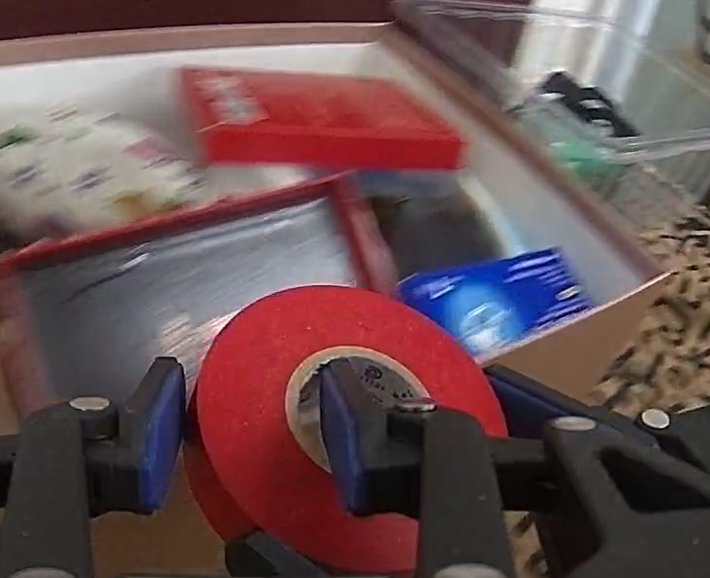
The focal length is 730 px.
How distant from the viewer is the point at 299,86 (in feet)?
1.285

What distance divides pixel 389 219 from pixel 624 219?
0.288 metres

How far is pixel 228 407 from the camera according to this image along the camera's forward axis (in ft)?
0.433

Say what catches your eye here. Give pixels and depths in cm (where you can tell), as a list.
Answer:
- red carton (324, 115): 35.8 cm
- red-framed dark tray (187, 271): 26.2 cm
- clear plastic tub (607, 86)
- blue packet (499, 301): 31.7 cm
- open box (168, 47): 39.3 cm
- red tape roll (265, 418): 13.3 cm

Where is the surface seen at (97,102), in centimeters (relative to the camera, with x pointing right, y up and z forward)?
(-14.5, 10.5, 38.2)

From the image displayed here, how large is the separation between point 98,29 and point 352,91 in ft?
0.527

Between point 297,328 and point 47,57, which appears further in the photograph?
point 47,57

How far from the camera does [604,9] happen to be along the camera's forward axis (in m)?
0.792

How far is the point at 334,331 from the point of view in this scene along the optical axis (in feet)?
0.505

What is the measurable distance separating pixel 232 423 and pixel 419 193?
0.265m

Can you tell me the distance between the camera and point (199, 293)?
262 mm

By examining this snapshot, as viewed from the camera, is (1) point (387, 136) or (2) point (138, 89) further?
(2) point (138, 89)

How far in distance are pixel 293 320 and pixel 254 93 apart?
0.798 feet

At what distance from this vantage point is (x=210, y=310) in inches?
10.35

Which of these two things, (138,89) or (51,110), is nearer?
(51,110)

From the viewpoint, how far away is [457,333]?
11.57 inches

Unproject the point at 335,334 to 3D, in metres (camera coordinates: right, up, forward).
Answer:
(-0.004, -0.010, 0.153)

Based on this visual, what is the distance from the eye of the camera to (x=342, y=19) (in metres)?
0.512
